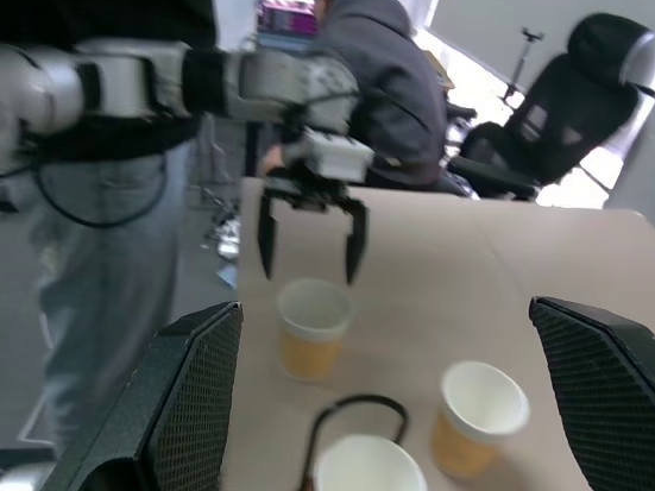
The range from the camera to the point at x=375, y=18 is 1092 mm.
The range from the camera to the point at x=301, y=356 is 446 mm.
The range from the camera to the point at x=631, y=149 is 1075 mm.
